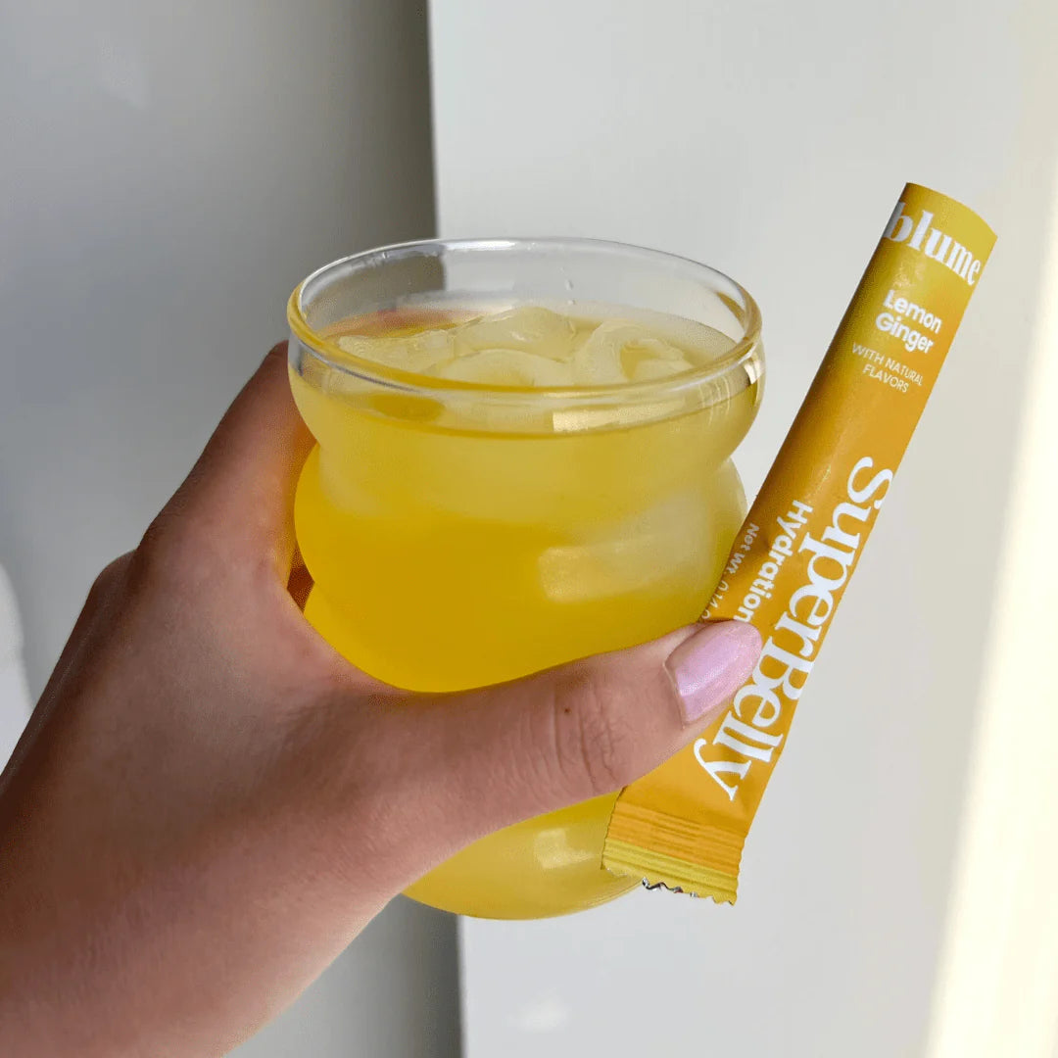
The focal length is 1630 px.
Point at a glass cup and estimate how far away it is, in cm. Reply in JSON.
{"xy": [515, 504], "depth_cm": 24.4}
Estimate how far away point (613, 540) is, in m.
0.250
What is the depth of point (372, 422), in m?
0.246
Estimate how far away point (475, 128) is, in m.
0.300
